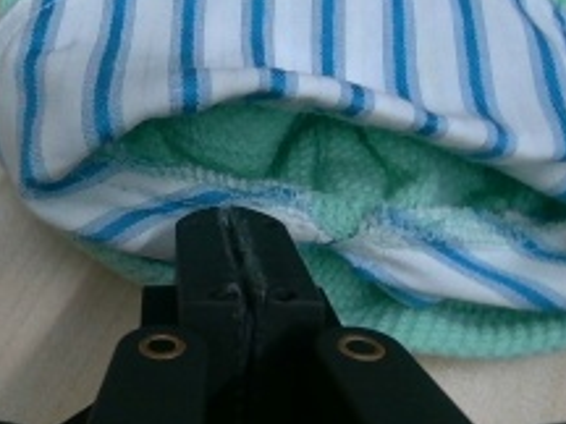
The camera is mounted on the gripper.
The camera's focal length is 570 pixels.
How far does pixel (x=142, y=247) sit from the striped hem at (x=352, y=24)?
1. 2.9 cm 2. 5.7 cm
2

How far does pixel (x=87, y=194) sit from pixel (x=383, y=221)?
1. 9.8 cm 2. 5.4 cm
2

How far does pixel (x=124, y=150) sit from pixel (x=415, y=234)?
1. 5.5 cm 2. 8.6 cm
1

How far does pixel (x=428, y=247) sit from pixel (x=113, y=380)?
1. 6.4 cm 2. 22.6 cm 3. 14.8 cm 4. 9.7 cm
1

